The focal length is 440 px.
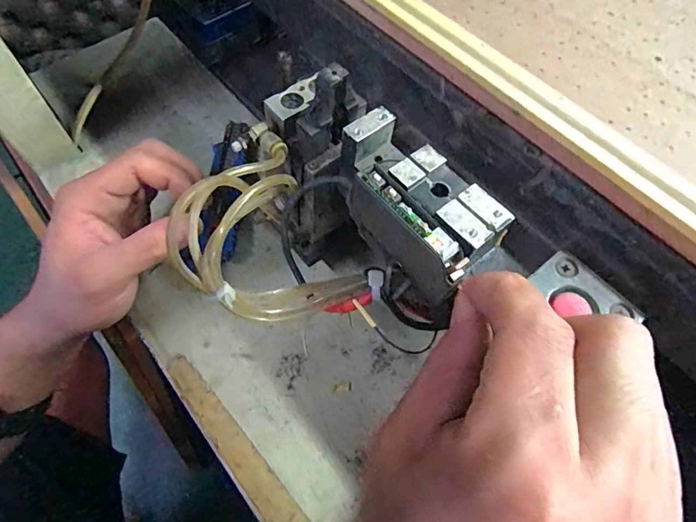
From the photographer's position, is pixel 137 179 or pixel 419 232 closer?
pixel 419 232

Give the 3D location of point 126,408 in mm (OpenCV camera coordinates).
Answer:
(-473, 315, 904)

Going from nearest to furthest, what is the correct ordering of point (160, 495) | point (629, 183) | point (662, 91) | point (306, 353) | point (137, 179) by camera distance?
point (629, 183), point (662, 91), point (137, 179), point (306, 353), point (160, 495)

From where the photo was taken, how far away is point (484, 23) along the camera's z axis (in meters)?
0.21

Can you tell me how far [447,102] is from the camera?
8.24 inches

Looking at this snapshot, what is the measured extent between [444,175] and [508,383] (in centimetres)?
9.8

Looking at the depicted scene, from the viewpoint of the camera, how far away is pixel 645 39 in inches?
8.45

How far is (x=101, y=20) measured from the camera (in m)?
0.53

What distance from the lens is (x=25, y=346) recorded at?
0.27 metres

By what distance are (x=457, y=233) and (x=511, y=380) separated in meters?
0.07

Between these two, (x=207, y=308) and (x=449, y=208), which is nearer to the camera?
(x=449, y=208)

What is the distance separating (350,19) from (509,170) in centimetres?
11.7

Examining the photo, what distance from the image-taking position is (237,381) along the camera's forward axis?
0.30 m

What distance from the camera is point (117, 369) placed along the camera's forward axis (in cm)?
92.0

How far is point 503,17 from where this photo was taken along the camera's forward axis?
0.707ft

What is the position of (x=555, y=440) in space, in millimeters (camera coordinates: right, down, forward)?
(54, 47, 117)

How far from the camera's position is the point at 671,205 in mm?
168

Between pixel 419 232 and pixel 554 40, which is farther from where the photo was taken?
pixel 554 40

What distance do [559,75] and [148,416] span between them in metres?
0.99

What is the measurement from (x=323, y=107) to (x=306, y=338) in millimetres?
172

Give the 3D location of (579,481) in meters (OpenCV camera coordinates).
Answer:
(0.058, 0.055, 0.113)

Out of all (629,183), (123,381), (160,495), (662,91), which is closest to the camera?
(629,183)

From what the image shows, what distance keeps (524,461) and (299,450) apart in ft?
0.65
